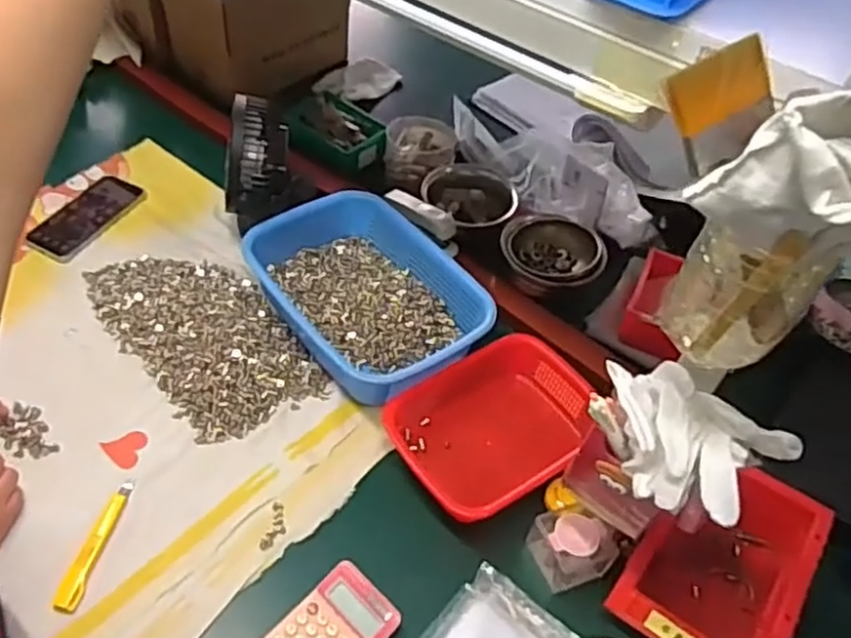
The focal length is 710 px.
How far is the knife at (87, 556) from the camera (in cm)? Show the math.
Edges: (126, 482), (60, 613)
Real size across the line of sight ≈ 14.1 cm
Size in the image = √((126 - 60)² + (613 - 482)²) = 147 px
Depth = focal length × real size / size in the image = 710 × 14.1 / 147 = 68.1 cm
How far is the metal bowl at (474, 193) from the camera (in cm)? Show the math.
Edges: (420, 195), (518, 196)
Real size across the line of sight ≈ 13.6 cm
Size in the image = √((518 - 420)² + (196 - 195)²) = 98 px
Depth = focal length × real size / size in the image = 710 × 13.6 / 98 = 98.5 cm
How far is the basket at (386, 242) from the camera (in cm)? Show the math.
Edges: (292, 208), (435, 373)
Real size across the line of sight ≈ 27.1 cm
Size in the image = √((435 - 292)² + (373 - 208)²) = 218 px
Depth = focal length × real size / size in the image = 710 × 27.1 / 218 = 88.3 cm
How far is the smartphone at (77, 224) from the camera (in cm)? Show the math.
Edges: (42, 252), (129, 182)
Real size across the line of sight ≈ 16.1 cm
Size in the image = √((129 - 42)² + (252 - 182)²) = 112 px
Depth = focal length × real size / size in the image = 710 × 16.1 / 112 = 102.1 cm
